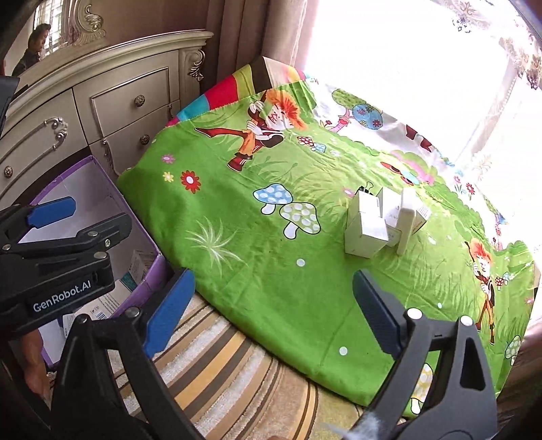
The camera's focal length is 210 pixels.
Query: What's the camera's distance to the striped rug @ column 219, row 372?
A) 119 mm
B) 79 mm
Result: A
Query: What's the range from the camera to the point at column 439, row 304?
A) 212 mm
B) 129 mm
C) 47 mm
D) 78 mm
Result: A
Query: Let me know the depth of the green cartoon blanket @ column 254, row 253.
A) 672 mm
B) 327 mm
C) 228 mm
D) 469 mm
Result: C
Query: Estimate the camera's range to the point at column 101, row 231.
A) 62 mm
B) 41 mm
C) 94 mm
Result: C
Query: How far is the striped rug @ column 219, row 372 to the point at column 412, row 223?
A) 122 mm
B) 584 mm
C) 1281 mm
D) 267 mm
Result: D
Query: How far does the point at column 412, row 223 lie from the point of view of this shot?
A) 226 mm
B) 127 mm
Result: A
